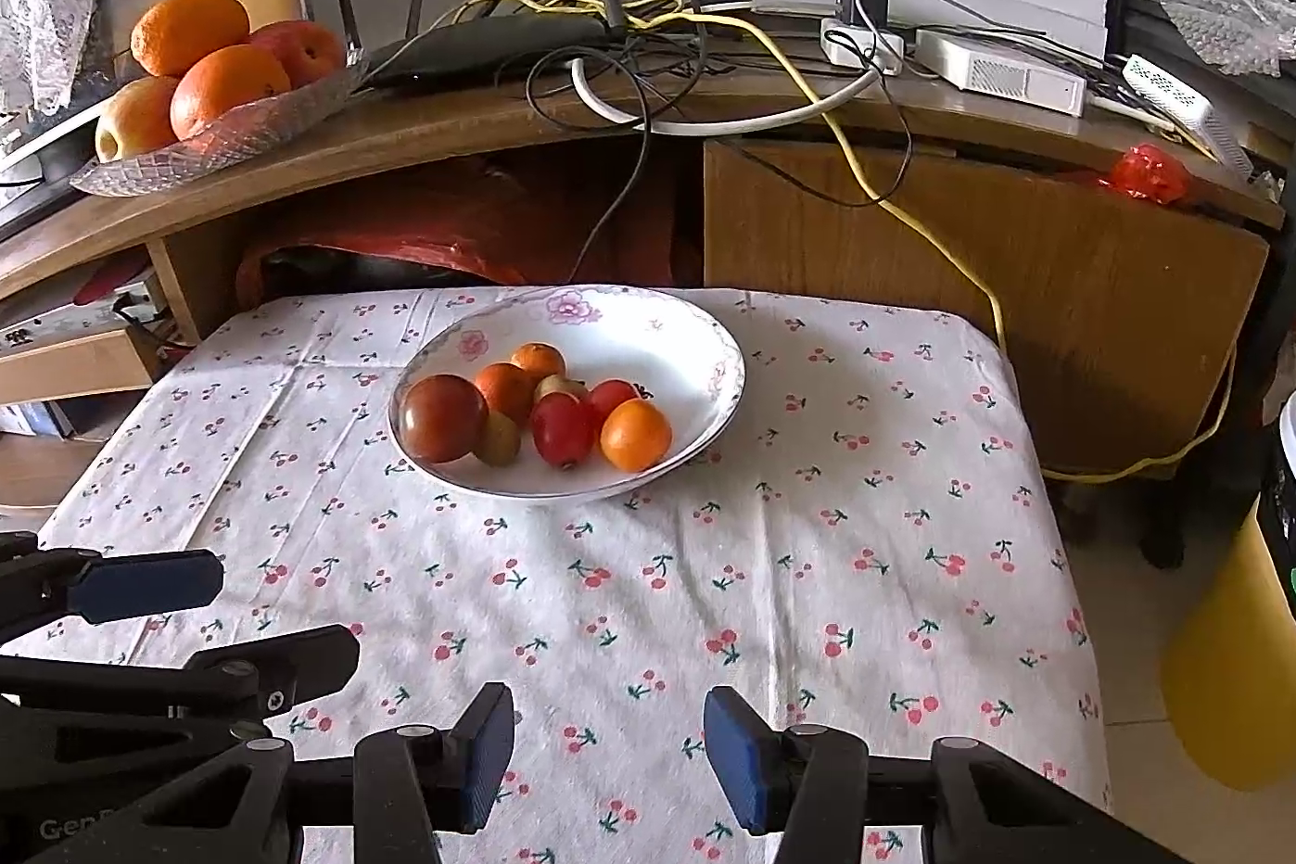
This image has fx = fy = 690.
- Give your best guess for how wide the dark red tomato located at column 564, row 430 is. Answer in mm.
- About 31 millimetres, judging by the image.
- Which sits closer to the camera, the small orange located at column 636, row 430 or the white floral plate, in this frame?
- It's the small orange.
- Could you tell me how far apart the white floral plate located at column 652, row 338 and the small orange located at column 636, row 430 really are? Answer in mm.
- About 104 millimetres apart.
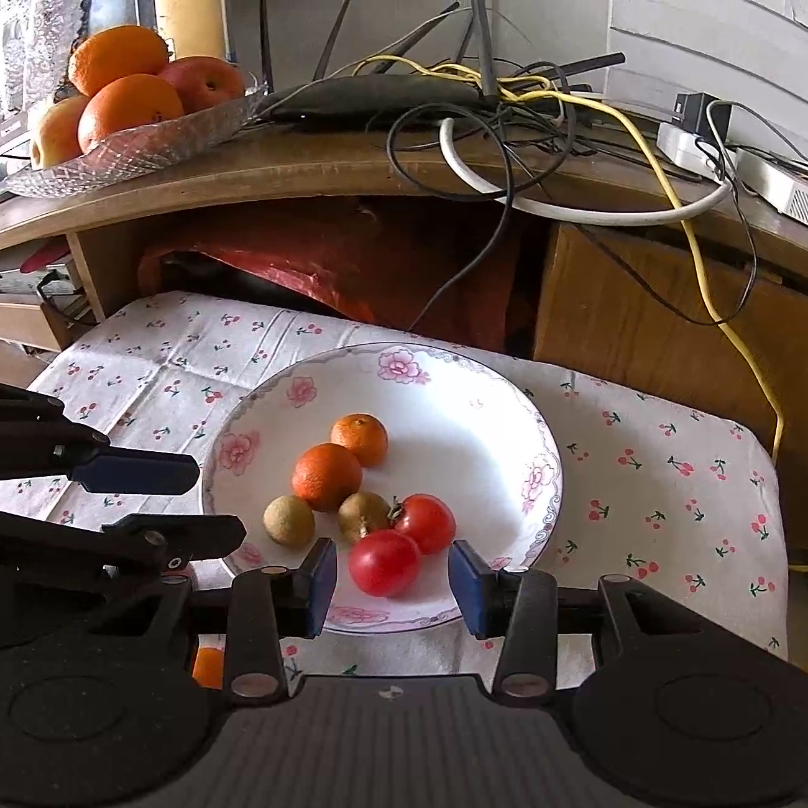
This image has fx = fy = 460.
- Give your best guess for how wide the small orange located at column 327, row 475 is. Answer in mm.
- About 33 millimetres, judging by the image.
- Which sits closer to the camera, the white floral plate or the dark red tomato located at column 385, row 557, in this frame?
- It's the dark red tomato.
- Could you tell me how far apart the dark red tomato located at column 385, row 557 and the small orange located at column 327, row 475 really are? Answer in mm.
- About 55 millimetres apart.
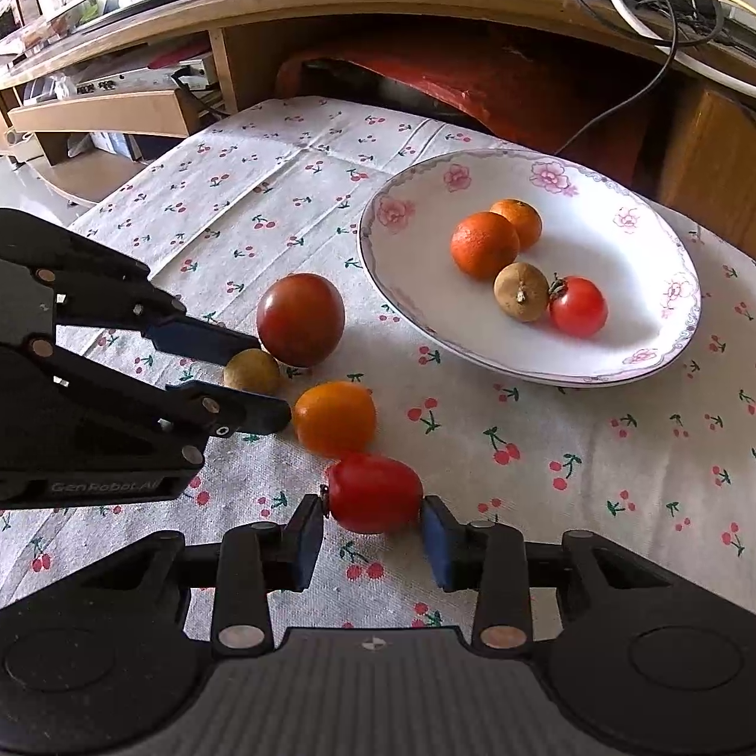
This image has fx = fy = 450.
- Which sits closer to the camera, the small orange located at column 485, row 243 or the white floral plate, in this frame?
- It's the small orange.
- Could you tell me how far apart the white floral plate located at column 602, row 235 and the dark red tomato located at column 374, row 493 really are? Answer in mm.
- About 214 millimetres apart.
